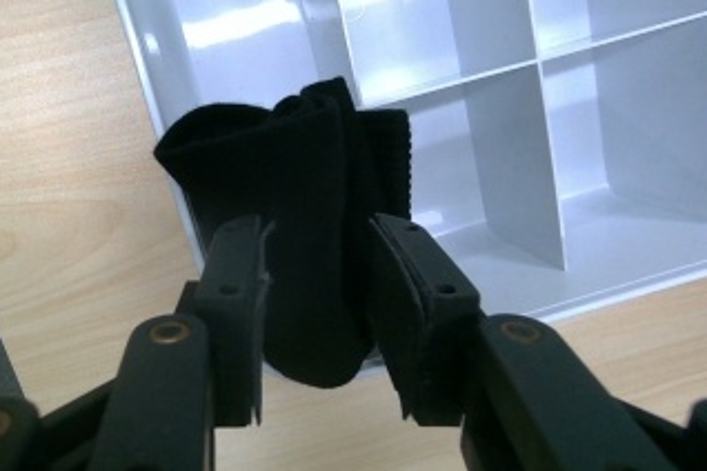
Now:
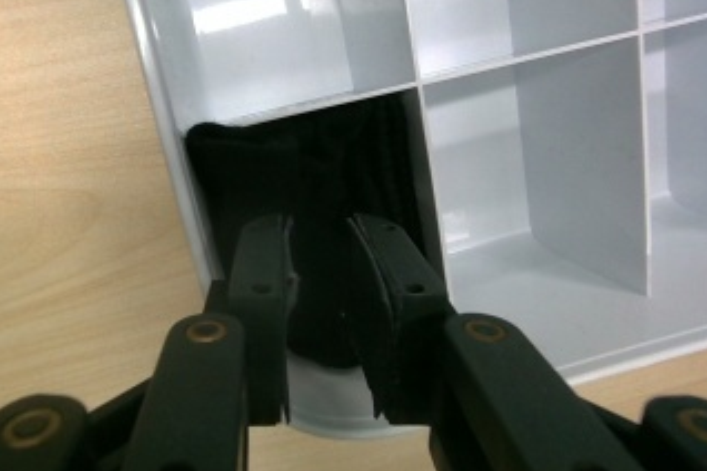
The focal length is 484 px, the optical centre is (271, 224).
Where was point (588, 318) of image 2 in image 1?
[516, 290]
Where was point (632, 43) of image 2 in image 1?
[535, 69]
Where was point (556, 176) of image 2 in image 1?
[499, 175]
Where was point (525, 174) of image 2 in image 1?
[478, 173]
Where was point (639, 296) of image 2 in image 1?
[560, 271]
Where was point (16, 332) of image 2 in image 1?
[58, 317]
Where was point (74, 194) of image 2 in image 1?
[101, 203]
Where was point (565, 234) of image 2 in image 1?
[510, 223]
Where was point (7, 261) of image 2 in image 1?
[49, 259]
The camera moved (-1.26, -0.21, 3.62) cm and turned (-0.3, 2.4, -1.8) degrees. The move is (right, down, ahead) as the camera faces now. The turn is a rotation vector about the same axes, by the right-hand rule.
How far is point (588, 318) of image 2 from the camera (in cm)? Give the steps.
Same point in image 1: (516, 290)
Lens distortion: small
With the camera's turn undone = (516, 290) rotated by (0.3, -2.4, 1.8) degrees = (489, 293)
Shift in x = 489 - 588 = -99 px
Pixels from centre = 489 - 271 = 218 px
Depth = (focal length × move right - pixels from centre × move ahead) / shift = (484 × (-1.26) - 218 × 3.62) / (-99) = (-609.84 - 789.16) / (-99) = -1399 / (-99) = 14.1 cm
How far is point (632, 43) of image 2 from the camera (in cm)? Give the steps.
Same point in image 1: (535, 69)
Lens distortion: small
With the camera's turn undone = (535, 69) rotated by (0.3, -2.4, 1.8) degrees = (514, 77)
Shift in x = 514 - 632 = -118 px
Pixels from centre = 514 - 271 = 243 px
Depth = (focal length × move right - pixels from centre × move ahead) / shift = (484 × (-1.26) - 243 × 3.62) / (-118) = (-609.84 - 879.66) / (-118) = -1489.5 / (-118) = 12.6 cm
